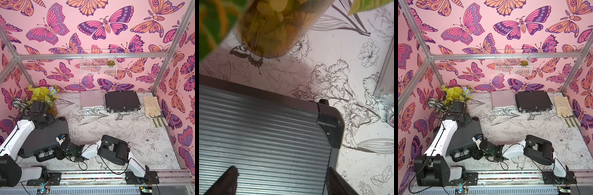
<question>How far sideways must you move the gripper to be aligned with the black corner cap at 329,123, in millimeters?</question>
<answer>Right: 60 mm</answer>
